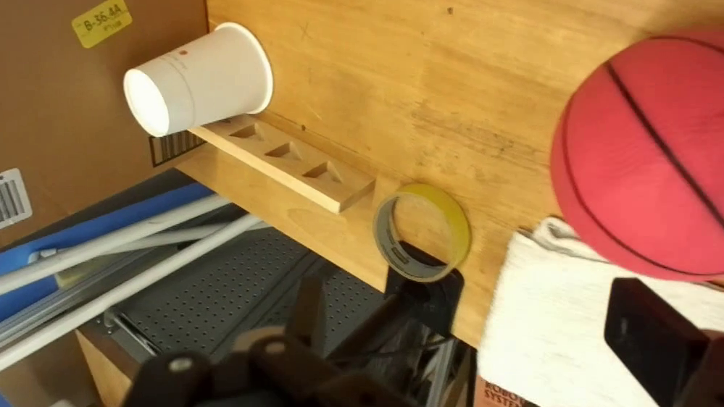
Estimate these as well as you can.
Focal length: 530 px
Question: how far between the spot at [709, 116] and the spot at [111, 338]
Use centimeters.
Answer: Around 121.1 centimeters, point to point.

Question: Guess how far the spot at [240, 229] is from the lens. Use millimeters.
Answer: The camera is 1301 millimeters from the spot at [240, 229].

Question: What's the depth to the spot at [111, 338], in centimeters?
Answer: Somewhere near 115.8 centimeters.

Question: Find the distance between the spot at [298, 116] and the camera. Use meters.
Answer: Looks like 0.510 meters.

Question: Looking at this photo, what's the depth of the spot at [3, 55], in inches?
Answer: Estimated at 15.4 inches.

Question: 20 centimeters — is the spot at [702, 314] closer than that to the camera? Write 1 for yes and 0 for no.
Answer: 0

